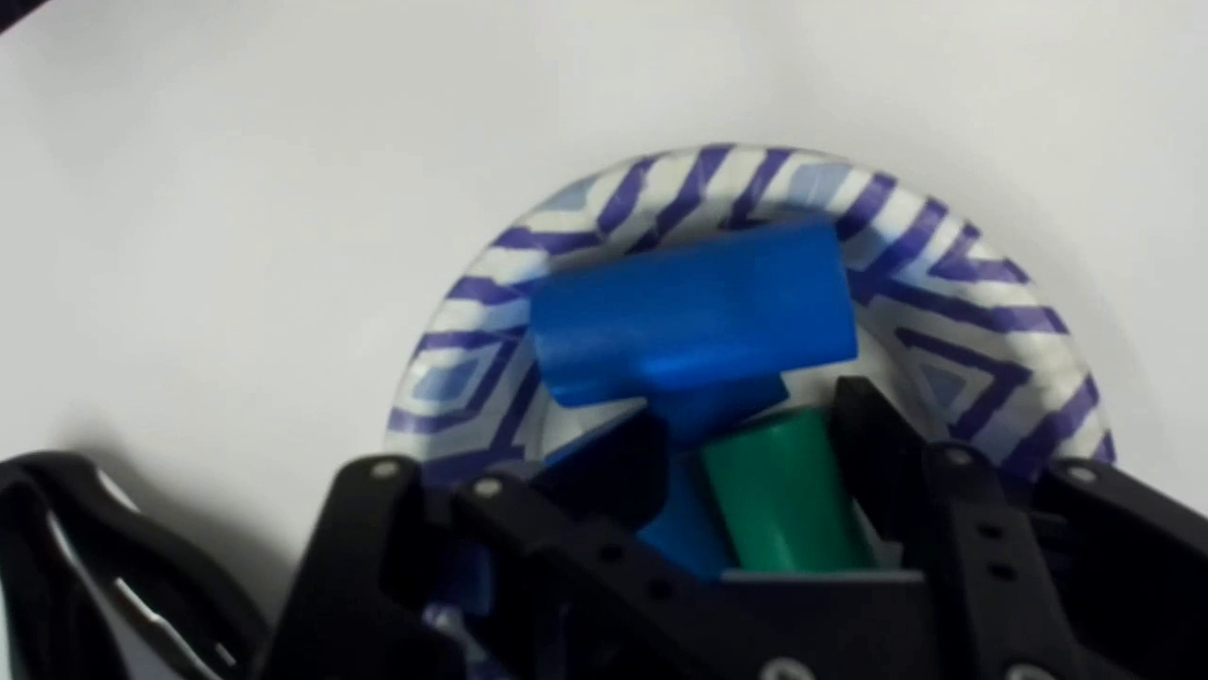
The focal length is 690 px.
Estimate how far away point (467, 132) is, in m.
0.182
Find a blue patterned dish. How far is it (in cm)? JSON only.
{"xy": [979, 343], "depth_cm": 14.0}
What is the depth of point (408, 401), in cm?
15.2
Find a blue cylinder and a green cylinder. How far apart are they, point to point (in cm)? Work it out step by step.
Blue cylinder: at (719, 310), depth ≈ 13.2 cm
Green cylinder: at (769, 464), depth ≈ 14.3 cm
Difference across the image ≈ 3.4 cm
Depth difference = 14.3 - 13.2 = 1.1 cm
Total distance = sqrt(difference across the image^2 + depth difference^2) = sqrt(3.4^2 + 1.1^2) = 3.6 cm
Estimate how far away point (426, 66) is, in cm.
18.3
